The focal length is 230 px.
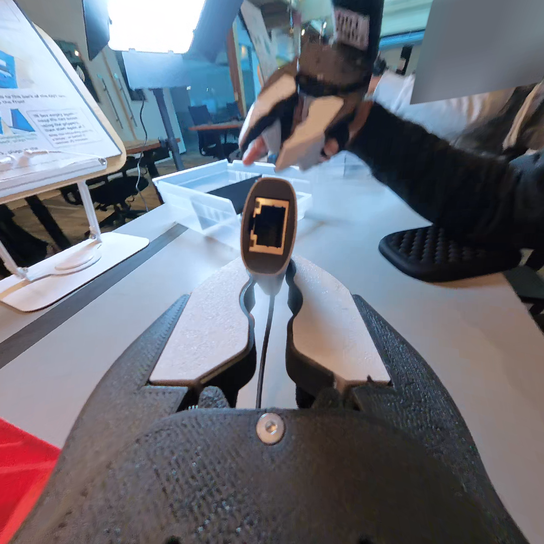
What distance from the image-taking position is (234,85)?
4.622m

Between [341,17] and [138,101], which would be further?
[138,101]

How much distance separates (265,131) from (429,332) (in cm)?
28.1

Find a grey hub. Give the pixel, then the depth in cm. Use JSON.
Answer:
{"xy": [268, 226], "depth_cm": 6.6}

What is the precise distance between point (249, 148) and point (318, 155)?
0.078m

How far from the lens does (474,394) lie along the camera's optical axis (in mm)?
199

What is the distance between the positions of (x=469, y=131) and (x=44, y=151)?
3.564 feet

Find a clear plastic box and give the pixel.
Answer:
(188,191)

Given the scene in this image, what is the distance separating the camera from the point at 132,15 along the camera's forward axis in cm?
50.1

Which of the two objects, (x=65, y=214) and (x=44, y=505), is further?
(x=65, y=214)

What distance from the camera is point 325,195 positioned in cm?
63.3

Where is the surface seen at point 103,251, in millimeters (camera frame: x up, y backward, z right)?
(42, -466, -345)

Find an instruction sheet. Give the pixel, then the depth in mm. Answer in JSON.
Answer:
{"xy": [44, 103], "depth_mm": 353}

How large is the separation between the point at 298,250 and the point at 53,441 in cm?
37.0

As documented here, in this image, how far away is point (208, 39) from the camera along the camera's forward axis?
0.610 metres

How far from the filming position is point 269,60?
102.7cm

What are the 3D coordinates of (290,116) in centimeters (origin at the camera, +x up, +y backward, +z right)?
(17.6, -25.8, 2.1)

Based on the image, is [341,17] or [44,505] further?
[341,17]

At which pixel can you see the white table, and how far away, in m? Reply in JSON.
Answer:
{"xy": [436, 334], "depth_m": 0.249}

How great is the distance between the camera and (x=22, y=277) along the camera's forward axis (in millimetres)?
387

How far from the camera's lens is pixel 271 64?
1037 millimetres
